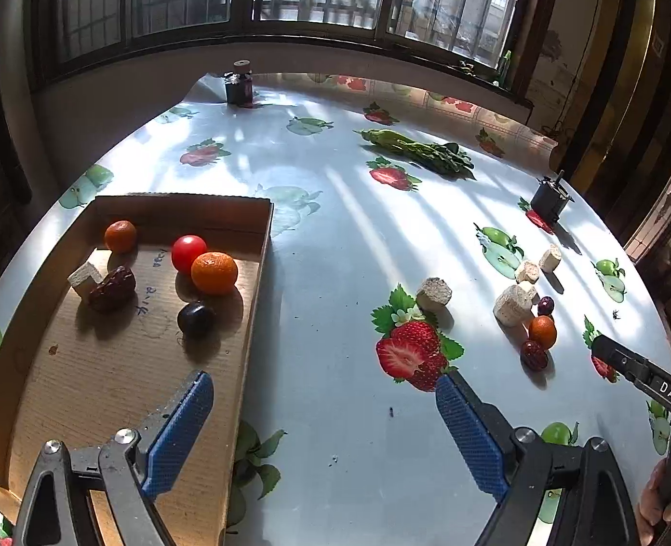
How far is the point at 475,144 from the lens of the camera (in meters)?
0.562

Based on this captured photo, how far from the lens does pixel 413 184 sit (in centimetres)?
37.6

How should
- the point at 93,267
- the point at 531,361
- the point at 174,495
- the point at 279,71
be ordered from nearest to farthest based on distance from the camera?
1. the point at 174,495
2. the point at 93,267
3. the point at 531,361
4. the point at 279,71

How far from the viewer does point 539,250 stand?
338 millimetres

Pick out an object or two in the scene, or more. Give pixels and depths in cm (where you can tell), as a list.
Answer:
- mandarin (214, 272): 19.9 cm
- cardboard tray (248, 320)

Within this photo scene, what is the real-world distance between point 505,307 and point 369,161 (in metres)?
0.271

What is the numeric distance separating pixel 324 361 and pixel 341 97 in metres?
0.574

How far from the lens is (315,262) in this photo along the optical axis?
0.839 ft

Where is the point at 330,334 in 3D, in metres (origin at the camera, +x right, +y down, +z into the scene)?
(-0.004, 0.044, 0.211)

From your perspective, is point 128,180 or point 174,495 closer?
point 174,495

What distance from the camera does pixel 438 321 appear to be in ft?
0.769

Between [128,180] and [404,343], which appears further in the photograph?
[128,180]

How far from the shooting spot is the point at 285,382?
7.16 inches

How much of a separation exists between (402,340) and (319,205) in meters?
0.167

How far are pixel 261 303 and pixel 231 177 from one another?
18.8 centimetres

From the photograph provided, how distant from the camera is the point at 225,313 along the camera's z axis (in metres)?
0.206

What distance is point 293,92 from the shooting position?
0.561 m

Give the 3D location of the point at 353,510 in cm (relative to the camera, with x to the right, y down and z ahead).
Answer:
(1.2, 13.7, 13.2)
